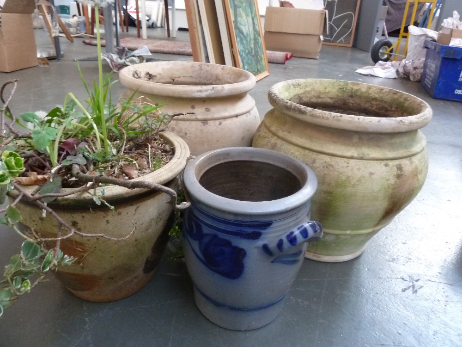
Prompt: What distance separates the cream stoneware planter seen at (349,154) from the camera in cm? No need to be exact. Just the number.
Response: 100

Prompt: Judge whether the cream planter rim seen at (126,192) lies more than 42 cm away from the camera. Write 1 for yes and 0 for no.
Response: 1

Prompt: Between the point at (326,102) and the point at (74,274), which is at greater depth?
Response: point at (326,102)

